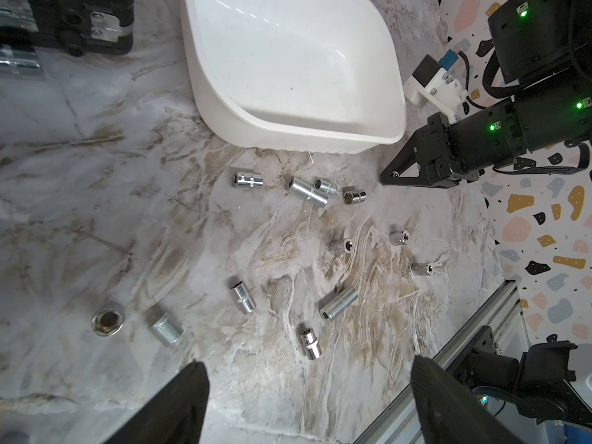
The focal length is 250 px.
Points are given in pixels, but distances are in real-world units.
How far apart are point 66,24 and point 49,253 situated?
133mm

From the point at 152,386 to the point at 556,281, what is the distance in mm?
774

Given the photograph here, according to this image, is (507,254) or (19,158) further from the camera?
(507,254)

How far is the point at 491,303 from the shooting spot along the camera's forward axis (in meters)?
0.497

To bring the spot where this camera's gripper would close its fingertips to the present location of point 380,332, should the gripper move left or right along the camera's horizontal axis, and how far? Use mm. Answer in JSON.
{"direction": "right", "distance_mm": 104}

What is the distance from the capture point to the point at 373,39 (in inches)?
12.41

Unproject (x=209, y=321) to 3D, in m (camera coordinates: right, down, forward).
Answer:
(-0.072, 0.079, 0.211)

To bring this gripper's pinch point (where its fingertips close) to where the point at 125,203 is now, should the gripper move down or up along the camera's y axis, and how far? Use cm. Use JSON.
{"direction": "up", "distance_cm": 6.6}

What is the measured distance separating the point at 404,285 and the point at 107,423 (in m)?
0.344

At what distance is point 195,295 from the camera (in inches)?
8.23

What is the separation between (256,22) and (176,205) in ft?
0.681

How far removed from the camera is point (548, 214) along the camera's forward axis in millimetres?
520

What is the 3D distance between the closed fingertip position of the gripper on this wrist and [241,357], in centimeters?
14.9

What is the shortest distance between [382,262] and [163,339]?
265 millimetres

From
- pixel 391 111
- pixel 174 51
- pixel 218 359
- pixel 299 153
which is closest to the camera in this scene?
pixel 218 359

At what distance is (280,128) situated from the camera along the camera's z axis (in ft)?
0.645

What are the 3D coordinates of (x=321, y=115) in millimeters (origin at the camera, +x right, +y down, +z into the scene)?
(33, -123, 313)

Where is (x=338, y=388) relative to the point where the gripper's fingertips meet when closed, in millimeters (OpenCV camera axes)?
(42, 119, 174)

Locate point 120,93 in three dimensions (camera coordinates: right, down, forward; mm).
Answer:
(-135, -93, 206)

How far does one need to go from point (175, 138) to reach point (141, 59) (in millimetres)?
63

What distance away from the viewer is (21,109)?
0.175 meters

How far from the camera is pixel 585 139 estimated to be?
20.7cm

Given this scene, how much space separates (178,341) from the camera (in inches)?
7.78

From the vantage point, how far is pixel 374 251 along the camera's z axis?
0.333 metres

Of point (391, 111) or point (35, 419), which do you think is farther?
point (391, 111)

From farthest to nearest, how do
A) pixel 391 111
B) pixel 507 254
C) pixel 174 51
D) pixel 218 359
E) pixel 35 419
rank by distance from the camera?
pixel 507 254 → pixel 391 111 → pixel 174 51 → pixel 218 359 → pixel 35 419
